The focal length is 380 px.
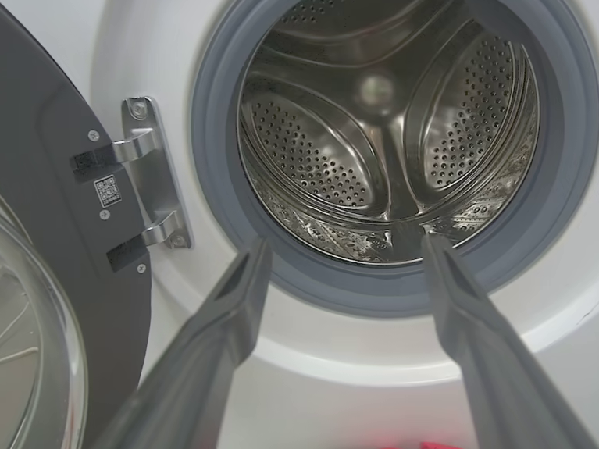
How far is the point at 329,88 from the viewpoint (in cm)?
67.1

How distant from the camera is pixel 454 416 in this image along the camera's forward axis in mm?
432

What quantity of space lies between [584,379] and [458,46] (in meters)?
0.525

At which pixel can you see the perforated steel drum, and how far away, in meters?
[389,110], 0.672 meters

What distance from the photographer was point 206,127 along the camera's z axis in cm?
33.6

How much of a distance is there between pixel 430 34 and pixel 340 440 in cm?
61.9

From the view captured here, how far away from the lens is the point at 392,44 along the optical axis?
61.7 cm

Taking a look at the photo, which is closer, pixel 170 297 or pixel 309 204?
pixel 170 297

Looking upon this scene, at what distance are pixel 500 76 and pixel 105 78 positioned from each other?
0.600m

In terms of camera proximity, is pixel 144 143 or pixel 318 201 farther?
pixel 318 201

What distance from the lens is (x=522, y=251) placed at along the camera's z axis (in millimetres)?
337

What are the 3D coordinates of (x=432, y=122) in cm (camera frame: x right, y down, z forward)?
(23.9, -18.4, 67.2)

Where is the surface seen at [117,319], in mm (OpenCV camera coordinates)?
(-144, 76, 327)

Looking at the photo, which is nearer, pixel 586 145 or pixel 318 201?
pixel 586 145

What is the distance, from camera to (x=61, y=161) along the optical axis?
0.274m

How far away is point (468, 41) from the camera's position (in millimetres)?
605

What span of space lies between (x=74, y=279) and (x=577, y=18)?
1.331ft

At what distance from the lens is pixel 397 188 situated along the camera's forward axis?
0.741m
